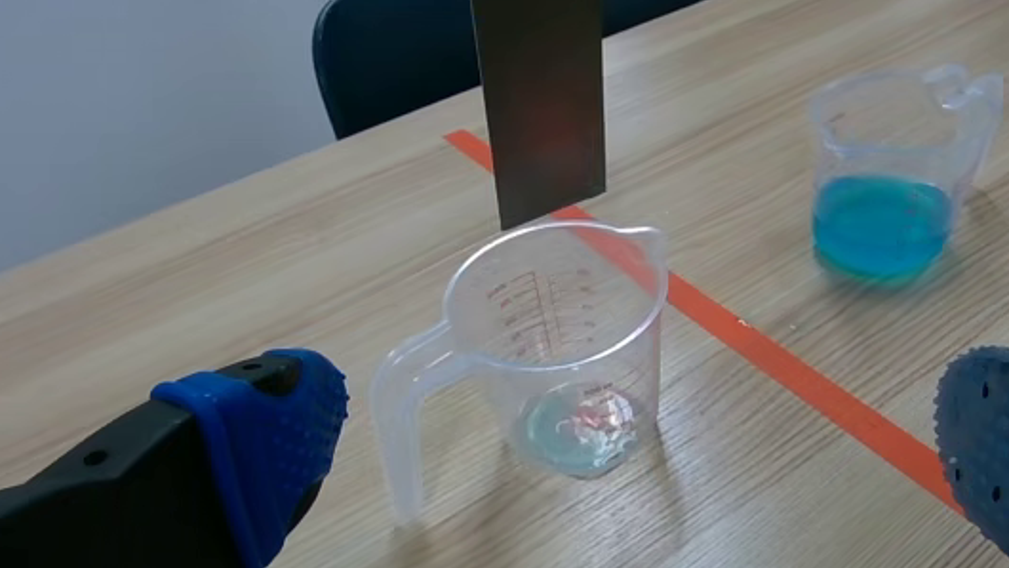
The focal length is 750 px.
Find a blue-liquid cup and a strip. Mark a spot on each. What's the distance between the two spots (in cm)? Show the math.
Blue-liquid cup: at (884, 178), depth ~ 38.2 cm
Strip: at (850, 412), depth ~ 35.6 cm
Gap in the image plane ~ 12.1 cm
Depth gap = 38.2 - 35.6 = 2.6 cm
Straight-line distance = sqrt(gap in the image plane**2 + depth gap**2) = sqrt(12.1**2 + 2.6**2) = 12.4 cm
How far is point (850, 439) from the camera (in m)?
0.346
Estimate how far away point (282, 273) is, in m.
0.496
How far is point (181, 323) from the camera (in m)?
0.469
